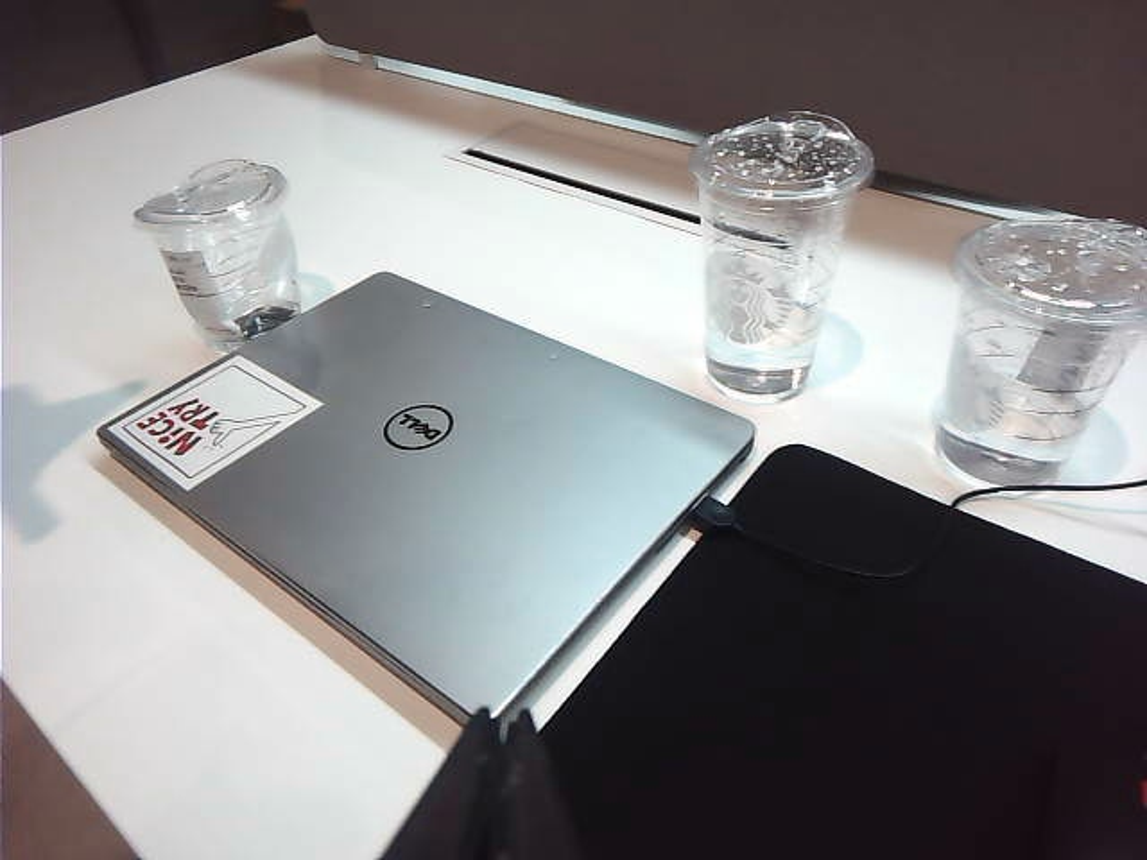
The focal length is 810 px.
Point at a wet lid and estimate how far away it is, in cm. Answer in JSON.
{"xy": [782, 156], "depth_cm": 43.5}
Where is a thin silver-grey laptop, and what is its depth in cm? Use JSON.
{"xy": [448, 475], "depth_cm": 44.0}
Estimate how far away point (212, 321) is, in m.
0.56
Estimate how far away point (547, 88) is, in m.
0.90
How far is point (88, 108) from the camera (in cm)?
100.9
